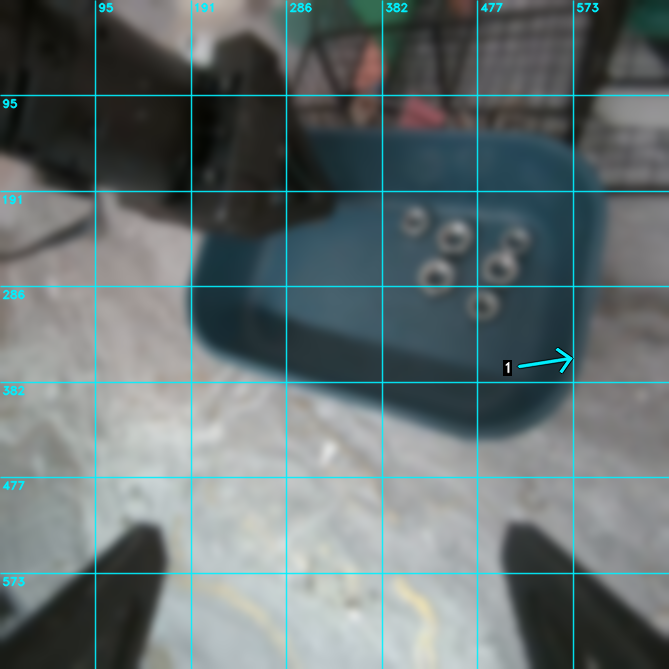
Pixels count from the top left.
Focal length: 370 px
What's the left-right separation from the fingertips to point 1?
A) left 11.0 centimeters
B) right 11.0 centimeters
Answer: B) right 11.0 centimeters
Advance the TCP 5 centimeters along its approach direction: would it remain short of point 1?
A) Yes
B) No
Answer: A) Yes
